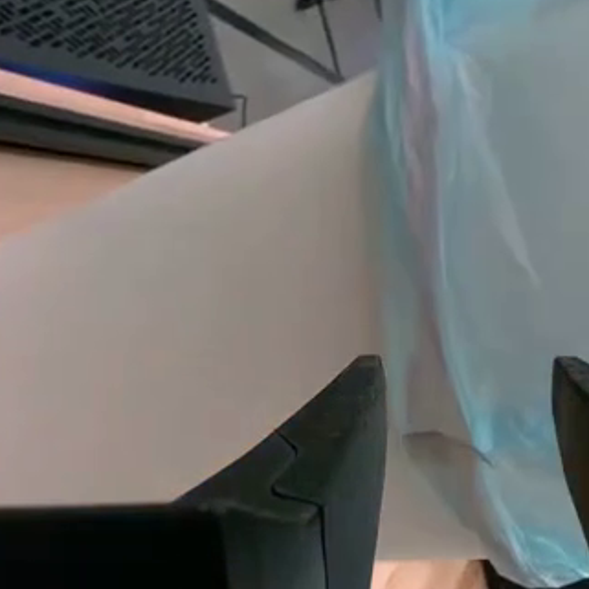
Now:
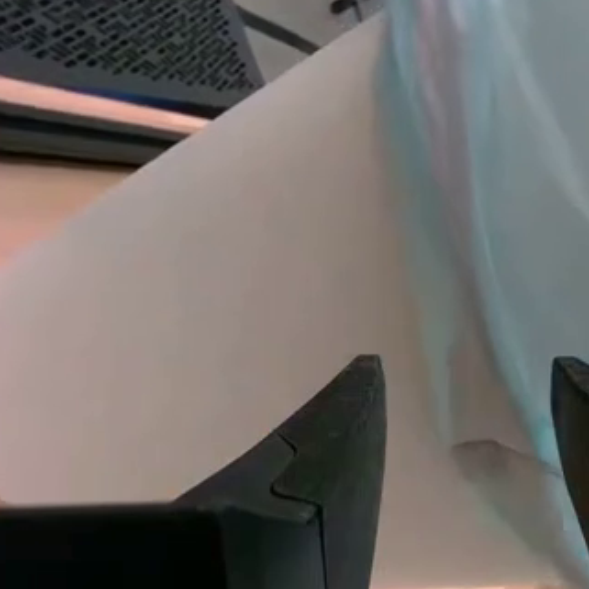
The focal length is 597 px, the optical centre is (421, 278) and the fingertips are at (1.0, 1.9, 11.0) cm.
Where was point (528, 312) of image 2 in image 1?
[475, 331]
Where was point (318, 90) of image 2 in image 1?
[314, 132]
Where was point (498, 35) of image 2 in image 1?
[466, 117]
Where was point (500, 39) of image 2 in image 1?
[467, 120]
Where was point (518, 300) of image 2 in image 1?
[468, 321]
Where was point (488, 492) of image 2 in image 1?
[432, 476]
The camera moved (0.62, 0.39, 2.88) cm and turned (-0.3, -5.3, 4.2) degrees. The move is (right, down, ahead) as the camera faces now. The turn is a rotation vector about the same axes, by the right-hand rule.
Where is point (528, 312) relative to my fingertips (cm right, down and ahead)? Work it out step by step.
Same point in image 1: (475, 331)
Lens distortion: small, but there's too little parallax to triangulate reliably
Depth by eye: about 10.7 cm
Right of the camera = (x - centre x) * depth / focal length = (528 - 421) * 10.7 / 597 = 1.9 cm
Down from the camera = (y - centre y) * depth / focal length = (312 - 278) * 10.7 / 597 = 0.6 cm
From the fingertips = (right, down, depth) - fingertips = (1.9, 0.6, 10.7) - (1.0, 1.9, 11.0) = (0.9, -1.3, -0.3) cm
Between the fingers? maybe
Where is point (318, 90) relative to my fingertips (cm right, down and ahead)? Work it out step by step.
Same point in image 1: (314, 132)
Lens distortion: small
With the camera's turn undone = (314, 132) rotated by (0.3, 5.3, -4.2) degrees = (360, 137)
Parallax in y = 137 - 90 = 47 px
Pixels from centre = 137 - 278 = -141 px
Depth = (focal length * move down - pixels from centre * move ahead) / parallax = (597 * 0.39 - (-141) * 2.88) / 47 = (232.83 - (-406.08)) / 47 = 638.91 / 47 = 13.6 cm
Right of the camera = (x - centre x) * depth / focal length = (318 - 421) * 13.6 / 597 = -2.3 cm
Down from the camera = (y - centre y) * depth / focal length = (90 - 278) * 13.6 / 597 = -4.3 cm
From the fingertips = (right, down, depth) - fingertips = (-2.3, -4.3, 13.6) - (1.0, 1.9, 11.0) = (-3.3, -6.2, 2.6) cm
Between the fingers? no
